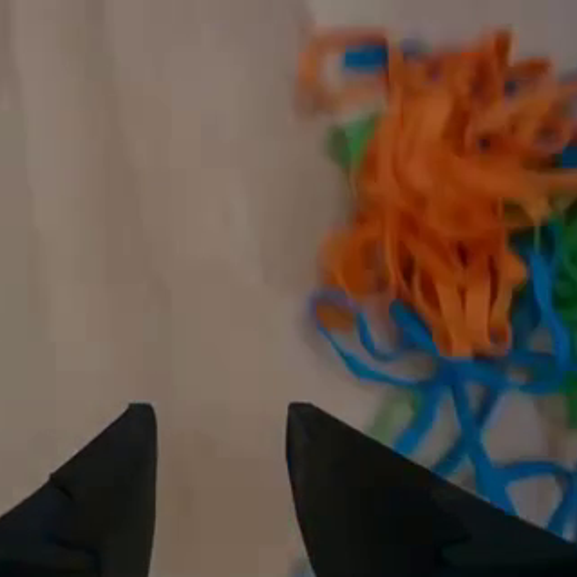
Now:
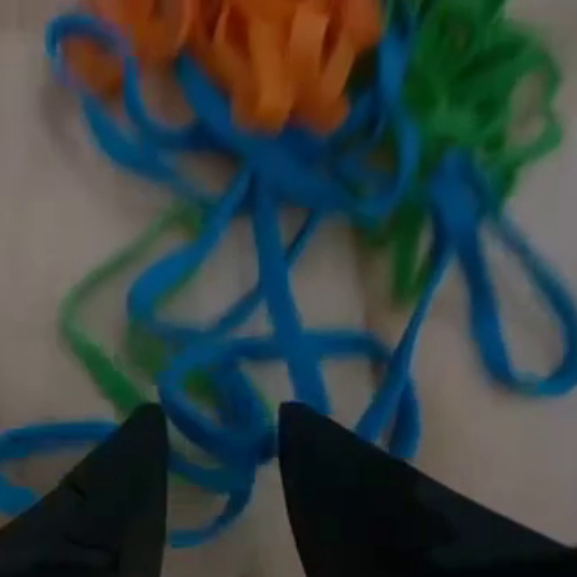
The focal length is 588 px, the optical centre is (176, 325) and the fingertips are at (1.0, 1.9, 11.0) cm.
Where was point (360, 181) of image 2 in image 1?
[527, 367]
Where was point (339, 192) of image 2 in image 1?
[513, 380]
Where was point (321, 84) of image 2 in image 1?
[490, 323]
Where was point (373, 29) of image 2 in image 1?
[522, 277]
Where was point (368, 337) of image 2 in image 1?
[549, 462]
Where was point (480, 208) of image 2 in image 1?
out of view
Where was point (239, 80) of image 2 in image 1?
[435, 324]
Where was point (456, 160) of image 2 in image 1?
out of view
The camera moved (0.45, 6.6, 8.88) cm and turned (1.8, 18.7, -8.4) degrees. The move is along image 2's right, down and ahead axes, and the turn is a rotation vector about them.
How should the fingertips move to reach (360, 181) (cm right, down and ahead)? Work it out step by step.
Match in image 1: (527, 367)
Lens distortion: small
Without the rotation = (527, 367) rotated by (-1.8, -18.7, 8.4) degrees = (294, 411)
Shift in y = 411 − 181 = 230 px
Pixels from centre = 411 − 325 = 86 px
Depth = (focal length × move down − pixels from centre × move ahead) ÷ shift = (588 × 6.6 − 86 × 8.88) ÷ 230 = (3880.8 − 763.68) ÷ 230 = 3117.12 ÷ 230 = 13.6 cm
Right of the camera = (x − centre x) × depth ÷ focal length = (360 − 176) × 13.6 ÷ 588 = 4.3 cm
Down from the camera = (y − centre y) × depth ÷ focal length = (181 − 325) × 13.6 ÷ 588 = -3.3 cm
Offset = (right, down, depth) − fingertips = (4.3, -3.3, 13.6) − (1.0, 1.9, 11.0) = (3.3, -5.2, 2.6) cm
Between the fingers? no
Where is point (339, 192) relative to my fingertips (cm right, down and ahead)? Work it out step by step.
Match in image 1: (513, 380)
Lens distortion: small
Without the rotation = (513, 380) rotated by (-1.8, -18.7, 8.4) degrees = (282, 422)
Shift in y = 422 − 192 = 230 px
Pixels from centre = 422 − 325 = 97 px
Depth = (focal length × move down − pixels from centre × move ahead) ÷ shift = (588 × 6.6 − 97 × 8.88) ÷ 230 = (3880.8 − 861.36) ÷ 230 = 3019.44 ÷ 230 = 13.1 cm
Right of the camera = (x − centre x) × depth ÷ focal length = (339 − 176) × 13.1 ÷ 588 = 3.6 cm
Down from the camera = (y − centre y) × depth ÷ focal length = (192 − 325) × 13.1 ÷ 588 = -3.0 cm
Offset = (right, down, depth) − fingertips = (3.6, -3.0, 13.1) − (1.0, 1.9, 11.0) = (2.6, -4.9, 2.1) cm
Between the fingers? no
